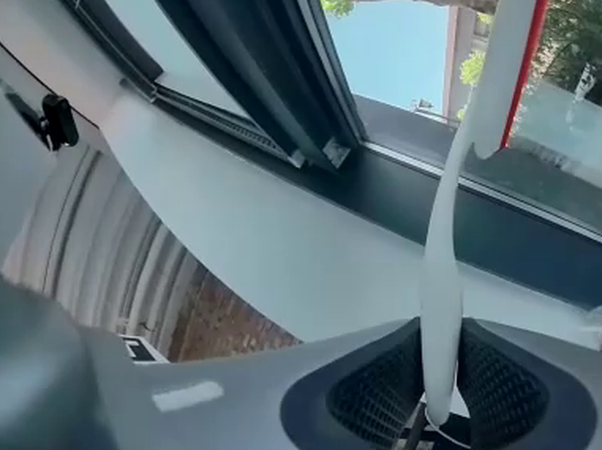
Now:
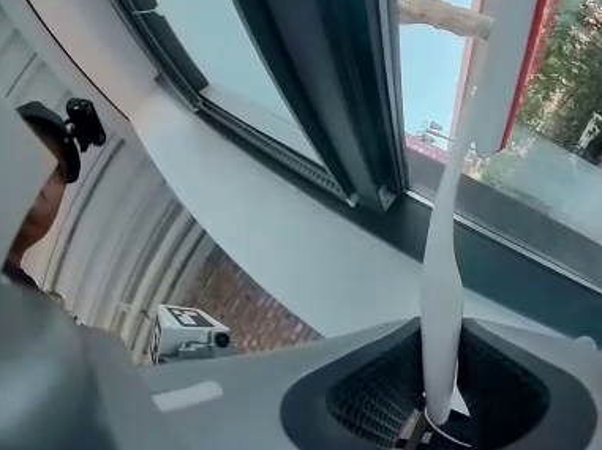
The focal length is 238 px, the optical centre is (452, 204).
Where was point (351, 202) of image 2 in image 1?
[296, 162]
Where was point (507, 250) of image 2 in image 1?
[495, 202]
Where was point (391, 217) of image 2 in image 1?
[348, 176]
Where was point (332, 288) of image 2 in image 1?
[286, 269]
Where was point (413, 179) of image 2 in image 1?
[371, 129]
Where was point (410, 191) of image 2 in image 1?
[369, 143]
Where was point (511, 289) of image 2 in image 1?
[503, 253]
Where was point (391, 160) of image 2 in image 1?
[326, 94]
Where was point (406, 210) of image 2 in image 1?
[367, 166]
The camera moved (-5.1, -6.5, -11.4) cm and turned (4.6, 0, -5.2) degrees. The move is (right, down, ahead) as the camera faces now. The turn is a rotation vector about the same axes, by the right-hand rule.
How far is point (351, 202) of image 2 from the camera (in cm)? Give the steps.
Match in image 1: (296, 162)
Lens distortion: too large to triangulate
Estimated depth ≈ 50.1 cm
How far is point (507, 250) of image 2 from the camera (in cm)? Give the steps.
Match in image 1: (495, 202)
Lens distortion: small
Corrected for the turn = (495, 202) rotated by (-4.6, 0, 5.2) degrees = (494, 225)
Disparity in y = 225 - 250 = -25 px
Pixels from centre = 225 - 204 = 21 px
Depth = (focal length * move down - pixels from centre * move ahead) / disparity = (238 * (-6.5) - 21 * (-11.4)) / (-25) = (-1547 - (-239.4)) / (-25) = -1307.6 / (-25) = 52.3 cm
